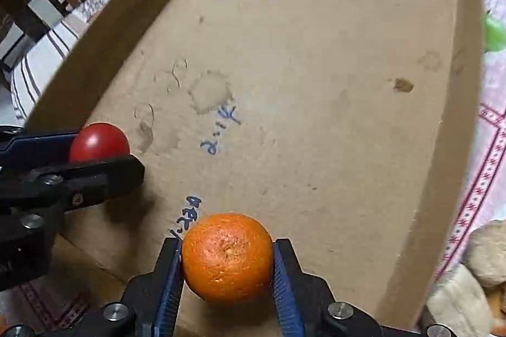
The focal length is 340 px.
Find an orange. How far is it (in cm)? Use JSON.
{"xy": [226, 257], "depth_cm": 10.8}
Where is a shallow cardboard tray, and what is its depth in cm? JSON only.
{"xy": [320, 21], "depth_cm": 18.5}
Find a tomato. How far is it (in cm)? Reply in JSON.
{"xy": [99, 141], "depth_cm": 14.6}
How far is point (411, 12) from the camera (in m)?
0.172
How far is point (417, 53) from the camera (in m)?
0.162
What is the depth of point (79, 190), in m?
0.120
